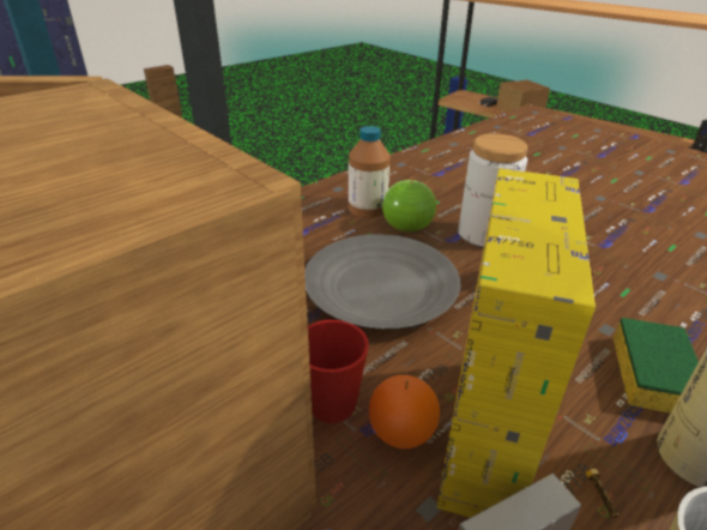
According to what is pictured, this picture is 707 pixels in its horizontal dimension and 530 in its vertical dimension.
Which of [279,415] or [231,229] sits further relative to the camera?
[279,415]

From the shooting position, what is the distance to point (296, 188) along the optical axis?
10.00 inches

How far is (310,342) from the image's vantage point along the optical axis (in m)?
0.48

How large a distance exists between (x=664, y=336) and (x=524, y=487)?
0.28 metres

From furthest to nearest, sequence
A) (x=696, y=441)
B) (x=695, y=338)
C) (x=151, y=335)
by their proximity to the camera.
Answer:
(x=695, y=338) → (x=696, y=441) → (x=151, y=335)

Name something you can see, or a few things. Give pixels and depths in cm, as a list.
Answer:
- cup [336,353]: 50.2 cm
- plate [381,281]: 66.5 cm
- bolt [602,492]: 42.5 cm

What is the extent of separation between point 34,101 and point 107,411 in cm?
24.0

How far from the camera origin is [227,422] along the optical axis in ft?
0.95

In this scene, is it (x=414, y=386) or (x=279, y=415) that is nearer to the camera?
(x=279, y=415)

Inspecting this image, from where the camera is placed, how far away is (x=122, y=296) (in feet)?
0.69

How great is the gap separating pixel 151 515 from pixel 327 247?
1.482 ft

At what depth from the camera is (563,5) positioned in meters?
1.22

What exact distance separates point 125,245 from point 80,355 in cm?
4.8

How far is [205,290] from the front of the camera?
0.24m

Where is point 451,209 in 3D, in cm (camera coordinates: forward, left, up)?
(83.6, -16.1, 9.2)

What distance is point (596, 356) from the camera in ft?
1.85

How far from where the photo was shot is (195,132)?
1.009 feet

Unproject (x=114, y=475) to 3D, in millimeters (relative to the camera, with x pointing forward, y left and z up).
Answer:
(249, 115, -101)
